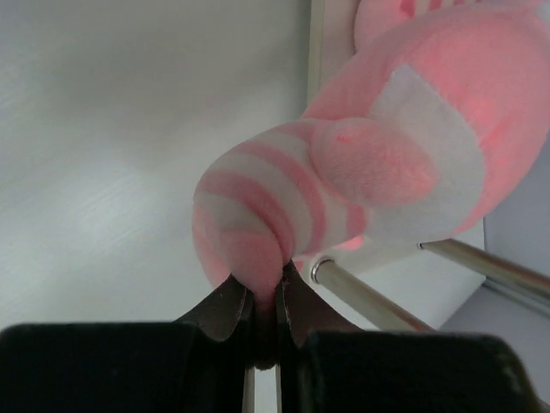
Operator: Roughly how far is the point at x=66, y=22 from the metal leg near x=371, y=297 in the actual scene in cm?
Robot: 30.3 cm
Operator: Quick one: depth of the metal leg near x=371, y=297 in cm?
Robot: 28.4 cm
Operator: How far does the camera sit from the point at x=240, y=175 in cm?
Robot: 11.8 cm
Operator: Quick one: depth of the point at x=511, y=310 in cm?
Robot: 65.9 cm
